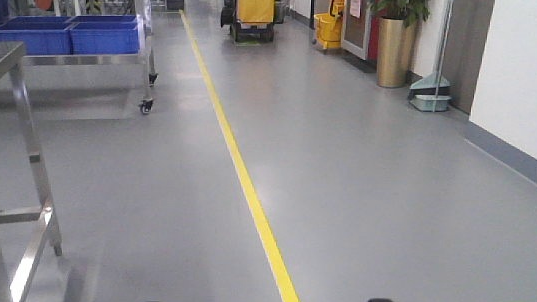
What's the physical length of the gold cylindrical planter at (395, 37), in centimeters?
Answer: 52.1 centimeters.
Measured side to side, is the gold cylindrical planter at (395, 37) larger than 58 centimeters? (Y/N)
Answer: N.
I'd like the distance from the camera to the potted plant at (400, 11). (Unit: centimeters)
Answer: That's 397.9 centimeters.
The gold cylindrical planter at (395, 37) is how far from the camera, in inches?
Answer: 157.3 inches.
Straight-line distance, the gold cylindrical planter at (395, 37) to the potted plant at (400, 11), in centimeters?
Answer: I get 20.5 centimeters.
